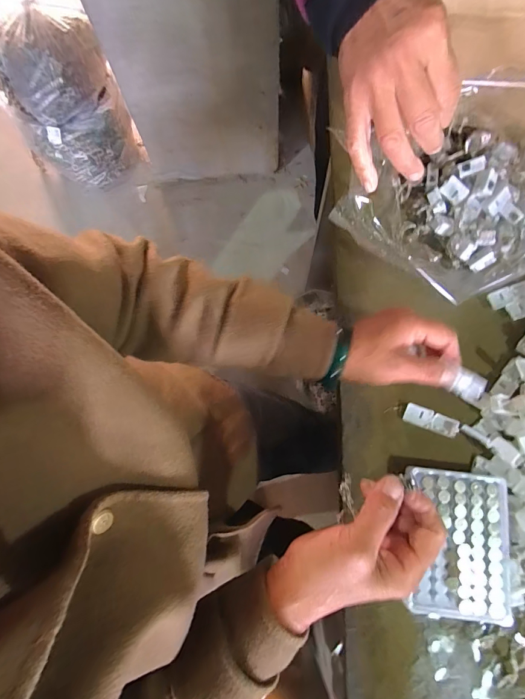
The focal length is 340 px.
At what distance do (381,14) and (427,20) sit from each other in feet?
0.112

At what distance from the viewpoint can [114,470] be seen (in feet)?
0.736

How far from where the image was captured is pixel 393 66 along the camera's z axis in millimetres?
258

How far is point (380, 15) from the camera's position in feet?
0.842

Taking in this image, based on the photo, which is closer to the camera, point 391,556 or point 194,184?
point 391,556

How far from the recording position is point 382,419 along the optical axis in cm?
37.1

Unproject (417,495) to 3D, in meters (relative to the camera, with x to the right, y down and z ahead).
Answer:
(0.115, 0.109, 0.244)

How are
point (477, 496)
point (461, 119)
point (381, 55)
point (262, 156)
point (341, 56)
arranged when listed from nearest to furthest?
point (381, 55) < point (341, 56) < point (477, 496) < point (461, 119) < point (262, 156)

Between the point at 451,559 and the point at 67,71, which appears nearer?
the point at 451,559

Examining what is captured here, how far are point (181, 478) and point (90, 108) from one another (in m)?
1.246

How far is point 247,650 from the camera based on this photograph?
0.229 m

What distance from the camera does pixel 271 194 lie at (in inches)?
49.00

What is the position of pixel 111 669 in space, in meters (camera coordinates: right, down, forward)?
(-0.079, 0.168, 0.170)

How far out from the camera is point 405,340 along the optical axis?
294 mm

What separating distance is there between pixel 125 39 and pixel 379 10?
0.853 m

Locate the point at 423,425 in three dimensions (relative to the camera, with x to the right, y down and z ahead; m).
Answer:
(0.173, 0.083, 0.357)

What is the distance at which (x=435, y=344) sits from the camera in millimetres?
302

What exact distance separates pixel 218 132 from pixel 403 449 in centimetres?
112.3

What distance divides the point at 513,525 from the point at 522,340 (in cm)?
19.6

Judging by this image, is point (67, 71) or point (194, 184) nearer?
point (67, 71)

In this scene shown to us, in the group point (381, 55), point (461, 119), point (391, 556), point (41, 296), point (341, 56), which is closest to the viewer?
point (41, 296)

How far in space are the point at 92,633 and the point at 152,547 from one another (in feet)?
0.174

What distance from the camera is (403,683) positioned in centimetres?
30.1
